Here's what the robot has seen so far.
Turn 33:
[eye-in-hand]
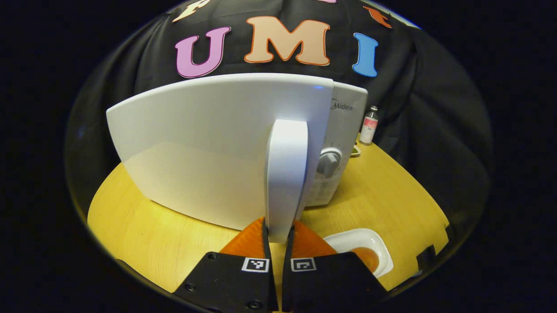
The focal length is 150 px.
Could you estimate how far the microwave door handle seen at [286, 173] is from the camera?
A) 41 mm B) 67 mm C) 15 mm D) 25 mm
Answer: B
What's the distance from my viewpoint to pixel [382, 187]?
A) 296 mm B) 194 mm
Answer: A
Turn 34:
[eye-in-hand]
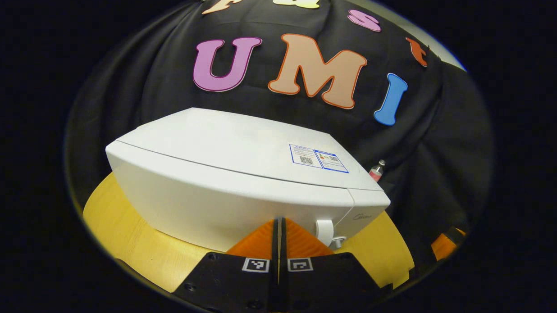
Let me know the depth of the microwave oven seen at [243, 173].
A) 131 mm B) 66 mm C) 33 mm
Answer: A
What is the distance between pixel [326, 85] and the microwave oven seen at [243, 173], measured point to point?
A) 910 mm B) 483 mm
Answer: B
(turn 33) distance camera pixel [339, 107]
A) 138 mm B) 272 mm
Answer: A
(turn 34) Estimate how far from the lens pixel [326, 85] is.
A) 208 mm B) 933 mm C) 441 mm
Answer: C
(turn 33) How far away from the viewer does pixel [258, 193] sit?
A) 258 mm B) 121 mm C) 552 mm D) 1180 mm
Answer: B
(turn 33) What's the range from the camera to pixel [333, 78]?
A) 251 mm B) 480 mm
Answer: B
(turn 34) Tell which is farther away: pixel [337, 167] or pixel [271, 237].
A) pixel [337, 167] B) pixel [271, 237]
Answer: A
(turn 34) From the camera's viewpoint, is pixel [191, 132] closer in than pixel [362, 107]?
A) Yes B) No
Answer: A
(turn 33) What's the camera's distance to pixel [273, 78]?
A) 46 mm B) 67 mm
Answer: B
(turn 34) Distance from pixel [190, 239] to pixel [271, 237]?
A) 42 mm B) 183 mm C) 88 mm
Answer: B
